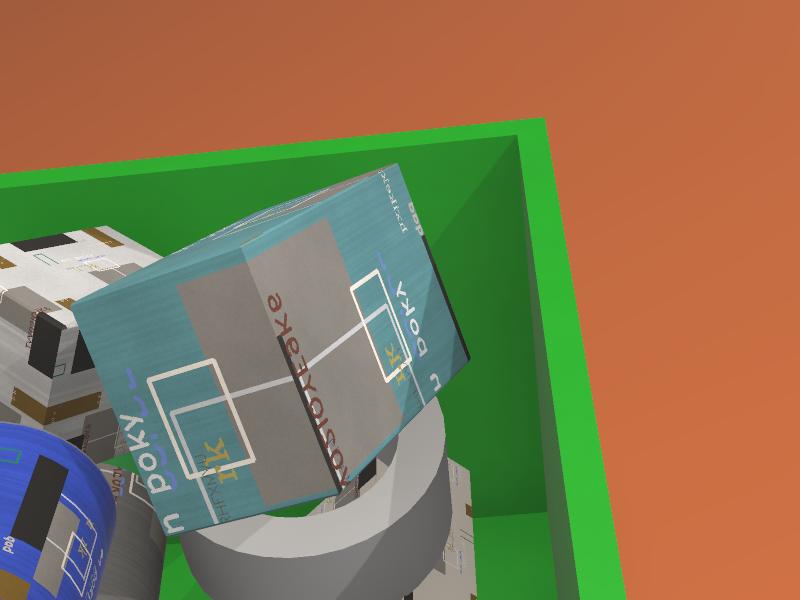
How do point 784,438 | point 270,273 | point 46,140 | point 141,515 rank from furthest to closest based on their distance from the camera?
point 46,140 → point 784,438 → point 141,515 → point 270,273

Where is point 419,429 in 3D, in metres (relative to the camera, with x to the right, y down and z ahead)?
(0.008, 0.051, 0.557)

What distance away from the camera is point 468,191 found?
0.60 meters

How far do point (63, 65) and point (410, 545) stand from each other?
785 millimetres

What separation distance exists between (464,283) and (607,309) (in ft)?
0.77

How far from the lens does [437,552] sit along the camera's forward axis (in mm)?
566

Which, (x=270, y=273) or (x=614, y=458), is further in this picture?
(x=614, y=458)

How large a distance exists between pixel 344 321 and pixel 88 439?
0.13 metres

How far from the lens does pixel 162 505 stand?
1.512 ft

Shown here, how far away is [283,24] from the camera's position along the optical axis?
4.015 ft

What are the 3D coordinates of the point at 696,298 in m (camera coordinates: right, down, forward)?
(0.176, -0.001, 0.845)

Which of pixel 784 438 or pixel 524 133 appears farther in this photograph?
pixel 784 438

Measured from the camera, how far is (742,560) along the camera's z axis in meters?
0.68

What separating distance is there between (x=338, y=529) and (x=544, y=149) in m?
0.17

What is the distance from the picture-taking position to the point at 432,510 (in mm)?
547

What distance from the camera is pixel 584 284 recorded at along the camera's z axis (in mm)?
870

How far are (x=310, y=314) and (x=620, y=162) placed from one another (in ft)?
1.85

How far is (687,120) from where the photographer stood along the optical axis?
1013mm

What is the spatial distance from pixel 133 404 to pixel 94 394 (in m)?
0.09

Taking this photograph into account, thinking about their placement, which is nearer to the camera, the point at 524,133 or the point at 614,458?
the point at 524,133

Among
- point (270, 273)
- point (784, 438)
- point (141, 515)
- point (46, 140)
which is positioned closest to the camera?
point (270, 273)

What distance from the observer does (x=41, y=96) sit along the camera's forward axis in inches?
45.94

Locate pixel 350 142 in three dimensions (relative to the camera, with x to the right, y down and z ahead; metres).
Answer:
(-0.021, -0.066, 0.598)
